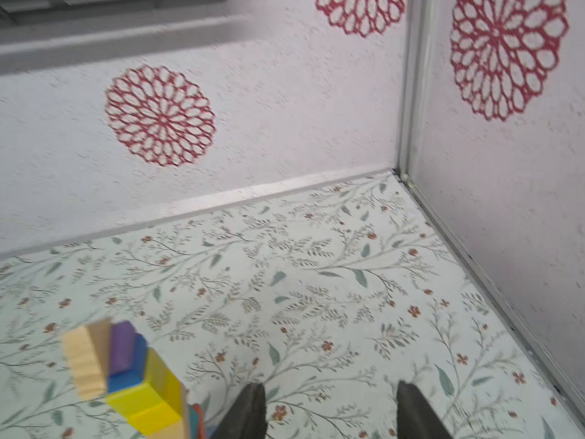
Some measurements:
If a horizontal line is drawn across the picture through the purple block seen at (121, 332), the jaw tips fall below it.
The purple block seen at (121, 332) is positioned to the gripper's left.
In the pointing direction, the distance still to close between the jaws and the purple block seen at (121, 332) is 102 mm.
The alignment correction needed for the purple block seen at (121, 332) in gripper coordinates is 142 mm to the left and 74 mm down.
